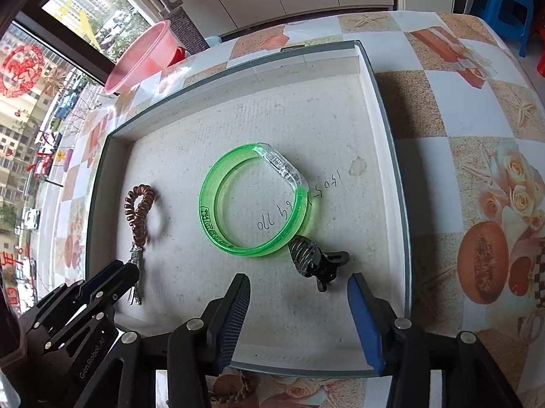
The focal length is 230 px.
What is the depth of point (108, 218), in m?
0.206
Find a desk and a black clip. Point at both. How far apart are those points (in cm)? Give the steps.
Desk: at (475, 121), depth ≈ 12.5 cm
Black clip: at (317, 262), depth ≈ 12.4 cm
Offset in the image plane ≈ 15.6 cm
Depth offset = 12.5 − 12.4 = 0.1 cm
Straight-line distance = √(offset in the image plane² + depth offset²) = √(15.6² + 0.1²) = 15.6 cm
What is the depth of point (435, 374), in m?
0.109
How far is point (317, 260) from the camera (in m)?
0.125
